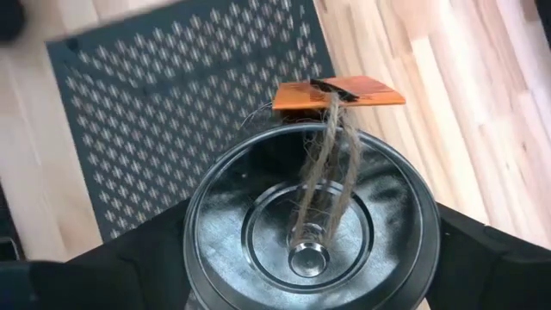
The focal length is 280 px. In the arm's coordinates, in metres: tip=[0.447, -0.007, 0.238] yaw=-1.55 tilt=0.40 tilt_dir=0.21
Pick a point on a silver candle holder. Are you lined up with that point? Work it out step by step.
Silver candle holder: pixel (312, 226)
Going straight down, the gripper lands at: (300, 204)
Gap right in the picture ≈ 0.003 m
Gap up in the picture ≈ -0.003 m
Picture right, in the arm's axes = (cos(yaw), sin(yaw)) = (cos(-1.55), sin(-1.55)) = (0.021, -1.000)
Picture up, in the arm's axes = (-sin(yaw), cos(yaw)) = (1.000, 0.021)
Move = gap right × picture right + gap up × picture up = 0.003 × (0.021, -1.000) + (-0.003) × (1.000, 0.021) = (-0.003, -0.003) m
New position = tip + move = (0.447, -0.007) + (-0.003, -0.003) = (0.444, -0.010) m
Length of the move = √((-0.003)² + (-0.003)²) = 0.004 m
Lined up (within 0.02 m)? 0.004 < 0.02, so yes
